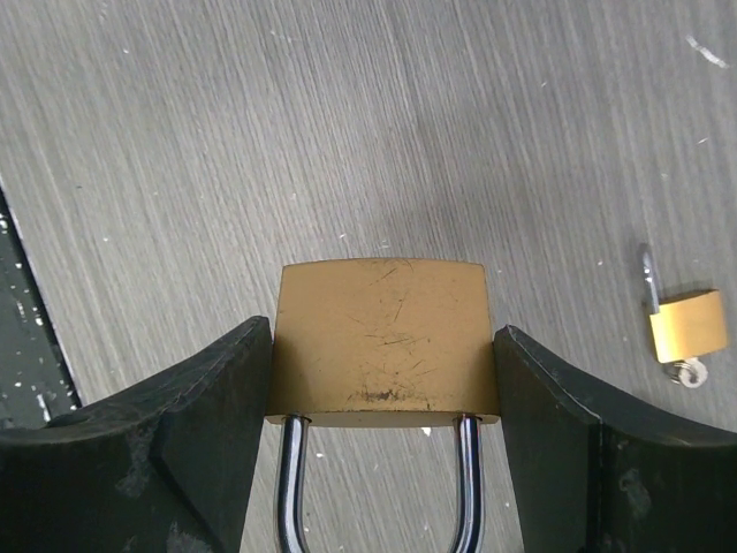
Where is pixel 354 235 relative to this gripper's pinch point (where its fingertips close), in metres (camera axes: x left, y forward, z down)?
(0.012, 0.118, -0.039)

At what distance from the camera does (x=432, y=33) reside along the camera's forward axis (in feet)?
0.810

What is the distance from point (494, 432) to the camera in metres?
0.278

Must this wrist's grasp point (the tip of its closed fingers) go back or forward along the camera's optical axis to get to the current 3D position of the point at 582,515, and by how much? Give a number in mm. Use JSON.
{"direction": "back", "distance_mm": 71}

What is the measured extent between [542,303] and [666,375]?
80mm

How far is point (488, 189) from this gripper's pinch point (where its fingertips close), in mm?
137

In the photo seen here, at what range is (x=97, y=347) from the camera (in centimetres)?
29.1

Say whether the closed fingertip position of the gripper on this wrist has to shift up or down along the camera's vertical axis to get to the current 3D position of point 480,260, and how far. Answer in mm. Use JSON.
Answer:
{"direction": "up", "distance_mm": 26}

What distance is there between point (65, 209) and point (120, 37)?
96 mm

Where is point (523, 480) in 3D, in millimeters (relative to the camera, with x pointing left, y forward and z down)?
(-36, 112, 47)

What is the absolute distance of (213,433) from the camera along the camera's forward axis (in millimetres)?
99

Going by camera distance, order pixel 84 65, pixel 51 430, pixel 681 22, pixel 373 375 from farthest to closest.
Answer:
pixel 84 65 > pixel 681 22 > pixel 373 375 > pixel 51 430

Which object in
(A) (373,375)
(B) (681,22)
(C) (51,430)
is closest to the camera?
(C) (51,430)

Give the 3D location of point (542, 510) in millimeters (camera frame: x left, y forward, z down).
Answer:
(-36, 99, 48)

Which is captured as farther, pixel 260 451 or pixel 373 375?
pixel 260 451

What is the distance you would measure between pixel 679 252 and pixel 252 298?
0.755 feet

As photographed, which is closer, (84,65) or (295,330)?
(295,330)

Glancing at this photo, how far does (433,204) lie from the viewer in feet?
0.854

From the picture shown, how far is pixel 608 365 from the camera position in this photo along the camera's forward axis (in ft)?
0.870

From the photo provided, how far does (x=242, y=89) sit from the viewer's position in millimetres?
260

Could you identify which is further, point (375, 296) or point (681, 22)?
point (681, 22)

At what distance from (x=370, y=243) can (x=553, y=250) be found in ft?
0.318

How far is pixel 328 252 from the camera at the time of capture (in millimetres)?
270

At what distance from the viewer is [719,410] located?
263 millimetres

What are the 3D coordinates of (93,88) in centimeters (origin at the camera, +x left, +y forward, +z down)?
(14.4, 26.7, -9.9)

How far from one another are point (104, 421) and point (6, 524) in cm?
2.6

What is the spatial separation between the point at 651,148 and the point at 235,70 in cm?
21.6
